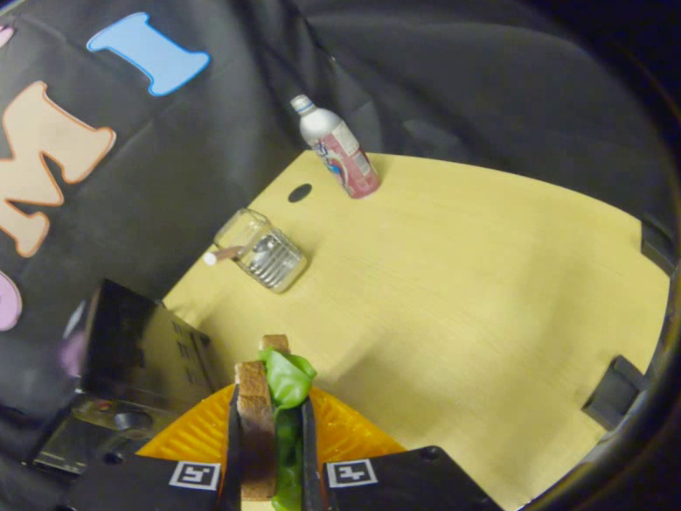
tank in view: nope
orange plate position in the image: (x=196, y=433)
point-to-point distance point (x=180, y=248)–point (x=368, y=378): 22.9in
lens-to-point (x=351, y=251) distance: 14.9in
